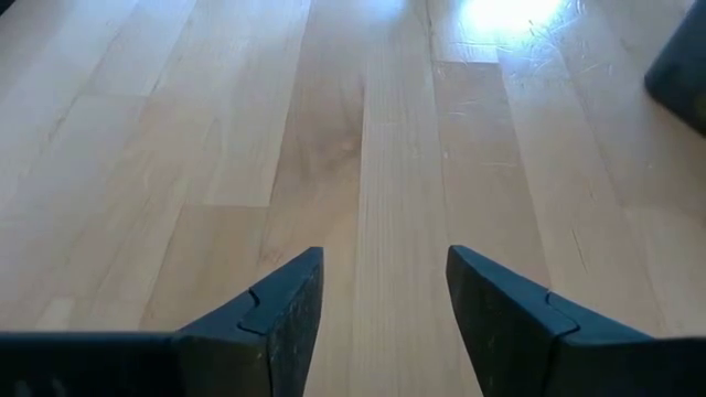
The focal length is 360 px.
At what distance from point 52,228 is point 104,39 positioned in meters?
0.17

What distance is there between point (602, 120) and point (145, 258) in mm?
276

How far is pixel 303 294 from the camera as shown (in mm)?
73

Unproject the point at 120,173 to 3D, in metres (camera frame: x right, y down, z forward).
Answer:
(-0.138, -0.017, 0.207)

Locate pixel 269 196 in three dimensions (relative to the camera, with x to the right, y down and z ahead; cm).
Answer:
(-4.8, -0.3, 19.7)

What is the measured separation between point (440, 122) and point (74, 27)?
0.30 m

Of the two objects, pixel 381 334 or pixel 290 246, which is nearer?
pixel 381 334

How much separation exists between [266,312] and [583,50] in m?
0.29

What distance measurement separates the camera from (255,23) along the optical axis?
0.28 metres

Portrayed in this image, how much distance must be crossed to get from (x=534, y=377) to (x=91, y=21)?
15.02 inches

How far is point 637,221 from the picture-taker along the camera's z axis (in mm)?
184

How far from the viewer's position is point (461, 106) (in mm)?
229

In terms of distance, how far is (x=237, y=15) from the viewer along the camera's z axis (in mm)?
287

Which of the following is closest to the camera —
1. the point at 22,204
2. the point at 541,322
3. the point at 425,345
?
the point at 541,322

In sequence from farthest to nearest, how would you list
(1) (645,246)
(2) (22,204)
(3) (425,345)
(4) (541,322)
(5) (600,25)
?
(5) (600,25), (2) (22,204), (1) (645,246), (3) (425,345), (4) (541,322)

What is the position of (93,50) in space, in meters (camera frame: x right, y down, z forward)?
(-0.201, -0.116, 0.270)

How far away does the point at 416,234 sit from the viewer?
0.18m

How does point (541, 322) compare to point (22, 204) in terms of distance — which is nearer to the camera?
point (541, 322)

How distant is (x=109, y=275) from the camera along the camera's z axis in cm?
17.5

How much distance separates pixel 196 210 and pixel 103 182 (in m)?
0.06

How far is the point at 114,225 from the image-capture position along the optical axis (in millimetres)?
189

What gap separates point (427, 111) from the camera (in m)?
0.23

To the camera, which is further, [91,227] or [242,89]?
[242,89]
